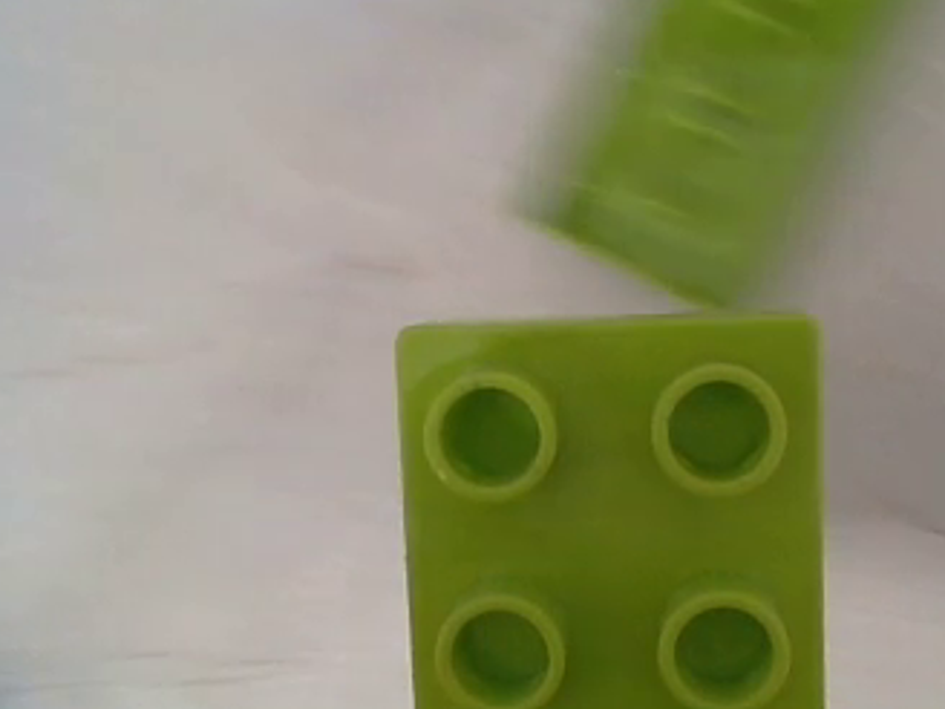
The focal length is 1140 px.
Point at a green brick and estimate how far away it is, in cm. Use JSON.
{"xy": [612, 476], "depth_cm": 8.2}
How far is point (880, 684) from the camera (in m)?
0.16
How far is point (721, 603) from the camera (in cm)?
7.9
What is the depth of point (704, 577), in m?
0.08
